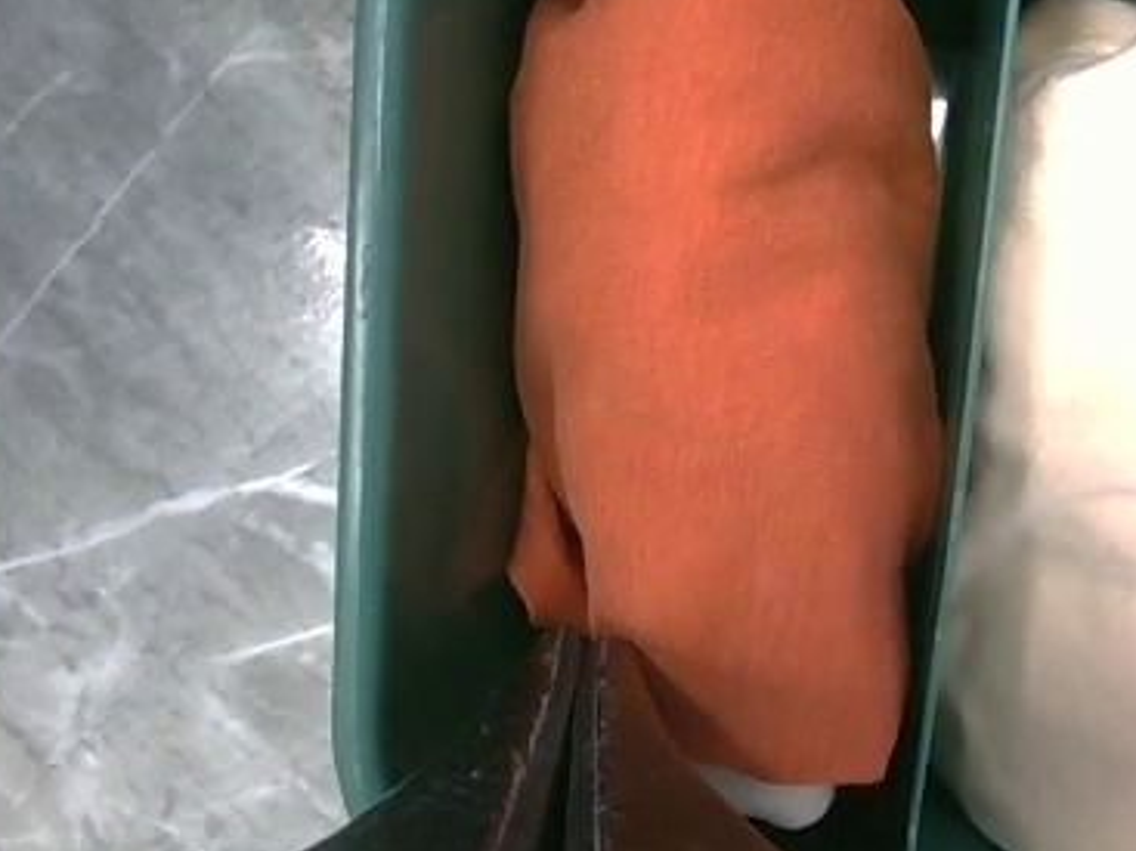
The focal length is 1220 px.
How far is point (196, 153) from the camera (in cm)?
21.4
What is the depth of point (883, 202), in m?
0.134
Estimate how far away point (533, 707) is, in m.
0.115
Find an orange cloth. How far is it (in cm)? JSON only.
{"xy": [719, 106], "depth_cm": 12.4}
